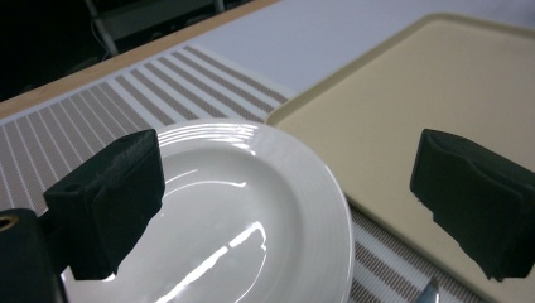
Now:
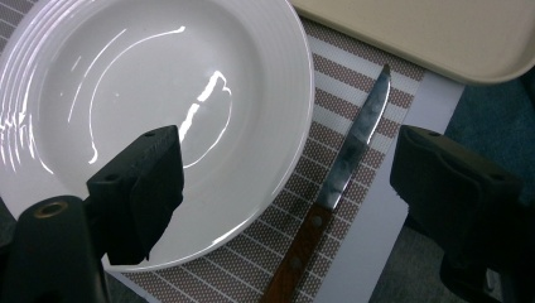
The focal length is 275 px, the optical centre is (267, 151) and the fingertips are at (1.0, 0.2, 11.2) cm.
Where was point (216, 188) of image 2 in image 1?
out of view
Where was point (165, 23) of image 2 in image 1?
[230, 175]
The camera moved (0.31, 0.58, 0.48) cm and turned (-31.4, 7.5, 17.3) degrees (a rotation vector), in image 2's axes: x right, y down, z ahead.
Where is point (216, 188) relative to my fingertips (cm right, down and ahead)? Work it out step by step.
Match in image 1: out of view, so can't triangulate
Depth by eye ≈ 16.5 cm
Right of the camera = (x - centre x) · depth / focal length = (216 - 267) · 16.5 / 275 = -3.1 cm
Down from the camera = (y - centre y) · depth / focal length = (188 - 151) · 16.5 / 275 = 2.2 cm
From the fingertips = (right, down, depth) - fingertips = (-3.1, 2.2, 16.5) - (1.0, 0.2, 11.2) = (-4.1, 2.0, 5.3) cm
Is that point where the fingertips would close? no
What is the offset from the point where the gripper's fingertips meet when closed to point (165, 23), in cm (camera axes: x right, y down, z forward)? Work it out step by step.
Match in image 1: (230, 175)
Lens distortion: small
With the camera's turn undone = (230, 175) rotated by (31.4, -7.5, -17.3) degrees = (172, 34)
Shift in y = 34 - 23 = 11 px
Pixels from centre = 34 - 151 = -117 px
Depth = (focal length · move down - pixels from centre · move ahead) / shift = (275 · 0.58 - (-117) · 0.48) / 11 = (159.5 - (-56.16)) / 11 = 215.66 / 11 = 19.6 cm
Right of the camera = (x - centre x) · depth / focal length = (165 - 267) · 19.6 / 275 = -7.3 cm
Down from the camera = (y - centre y) · depth / focal length = (23 - 151) · 19.6 / 275 = -9.1 cm
From the fingertips = (right, down, depth) - fingertips = (-7.3, -9.1, 19.6) - (1.0, 0.2, 11.2) = (-8.3, -9.3, 8.4) cm
Is that point where the fingertips would close? no
